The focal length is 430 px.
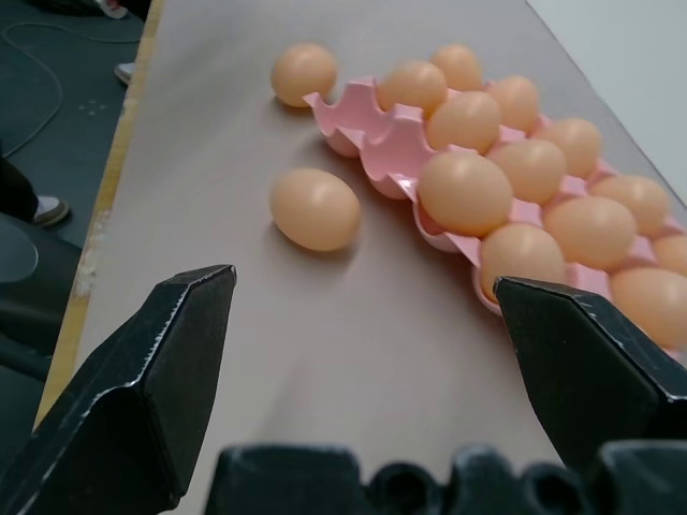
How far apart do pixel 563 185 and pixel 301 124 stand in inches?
6.49

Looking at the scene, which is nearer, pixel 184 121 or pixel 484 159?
pixel 484 159

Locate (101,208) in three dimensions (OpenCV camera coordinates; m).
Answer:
(-0.120, -0.024, 0.214)

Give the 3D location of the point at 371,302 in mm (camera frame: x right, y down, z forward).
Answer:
(16, 22, 207)

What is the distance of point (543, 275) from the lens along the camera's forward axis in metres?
0.185

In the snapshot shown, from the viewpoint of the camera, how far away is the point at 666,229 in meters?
0.225

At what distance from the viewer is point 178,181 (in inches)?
9.23

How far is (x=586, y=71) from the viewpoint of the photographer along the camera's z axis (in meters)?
0.403

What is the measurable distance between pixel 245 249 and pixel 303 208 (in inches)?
1.49

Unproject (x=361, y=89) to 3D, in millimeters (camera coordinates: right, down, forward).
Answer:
(15, -107, 271)

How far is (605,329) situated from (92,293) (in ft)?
0.630

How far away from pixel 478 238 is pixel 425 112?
3.90 inches

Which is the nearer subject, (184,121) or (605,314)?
(605,314)

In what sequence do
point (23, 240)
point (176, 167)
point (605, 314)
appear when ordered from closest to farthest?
point (605, 314) → point (176, 167) → point (23, 240)

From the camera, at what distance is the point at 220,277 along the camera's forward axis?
0.090 m

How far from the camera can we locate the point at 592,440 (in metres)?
0.069

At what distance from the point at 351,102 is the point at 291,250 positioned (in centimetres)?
11.7

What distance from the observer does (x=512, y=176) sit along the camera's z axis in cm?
22.4

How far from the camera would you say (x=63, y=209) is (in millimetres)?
1083

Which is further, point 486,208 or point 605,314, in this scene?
point 486,208

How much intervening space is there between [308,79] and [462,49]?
11.2 cm

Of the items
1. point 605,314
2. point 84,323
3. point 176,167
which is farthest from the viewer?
point 176,167

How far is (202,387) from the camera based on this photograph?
0.077 m
